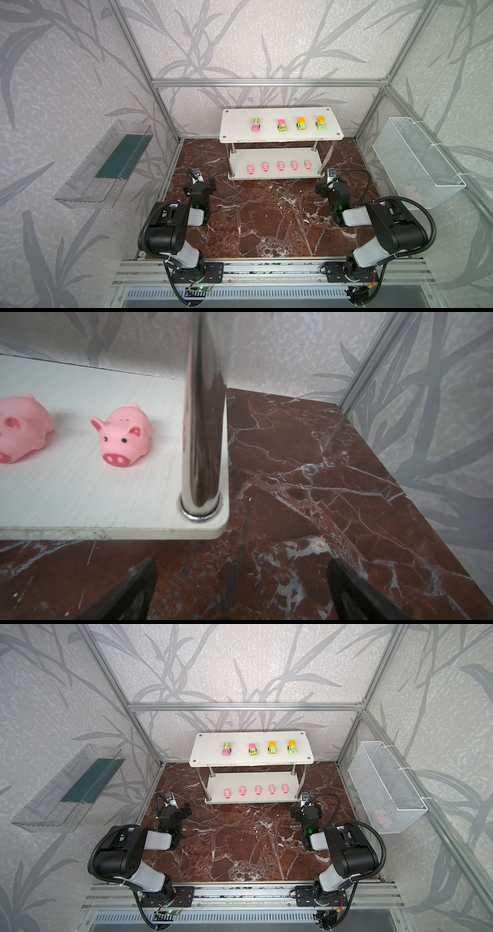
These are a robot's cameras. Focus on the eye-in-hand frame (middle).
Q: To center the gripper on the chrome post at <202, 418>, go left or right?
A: Going by the photo, left.
